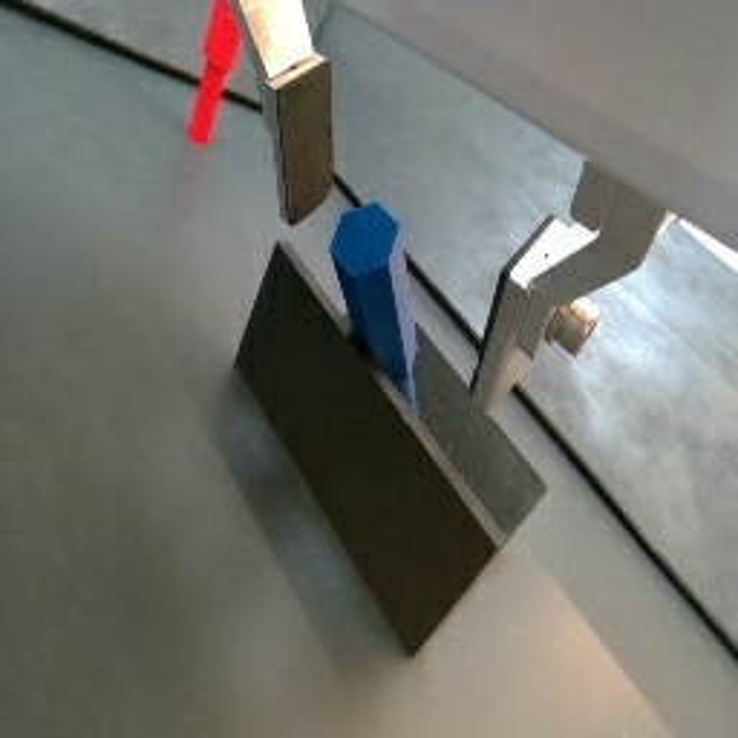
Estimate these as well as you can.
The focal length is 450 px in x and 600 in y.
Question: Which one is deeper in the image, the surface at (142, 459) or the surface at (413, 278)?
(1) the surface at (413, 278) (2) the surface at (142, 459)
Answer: 1

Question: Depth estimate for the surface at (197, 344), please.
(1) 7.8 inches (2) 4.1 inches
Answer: 1

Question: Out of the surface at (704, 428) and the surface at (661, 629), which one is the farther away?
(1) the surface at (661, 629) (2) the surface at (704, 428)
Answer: 2

